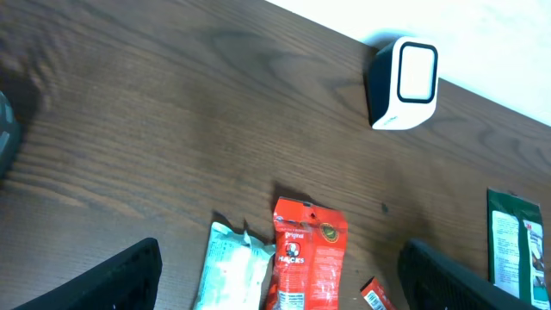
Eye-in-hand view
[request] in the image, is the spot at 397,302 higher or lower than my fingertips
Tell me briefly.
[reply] The spot at 397,302 is lower in the image.
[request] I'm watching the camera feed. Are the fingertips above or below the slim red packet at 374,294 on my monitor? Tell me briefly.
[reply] The fingertips appear above the slim red packet at 374,294 in the photo.
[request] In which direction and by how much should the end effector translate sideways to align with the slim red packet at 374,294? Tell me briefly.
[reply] Just about 5 inches right.
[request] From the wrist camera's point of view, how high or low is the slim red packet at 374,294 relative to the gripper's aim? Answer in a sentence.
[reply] The slim red packet at 374,294 is 11 inches down.
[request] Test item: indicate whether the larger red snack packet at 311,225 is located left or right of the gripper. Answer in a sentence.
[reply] The answer is right.
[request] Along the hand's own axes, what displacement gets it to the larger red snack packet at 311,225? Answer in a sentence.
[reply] Measured from the fingertips in the tool frame, the larger red snack packet at 311,225 lies 2 inches right, 6 inches down and 8 inches forward.
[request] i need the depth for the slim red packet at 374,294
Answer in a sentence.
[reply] The camera is 16 inches from the slim red packet at 374,294.
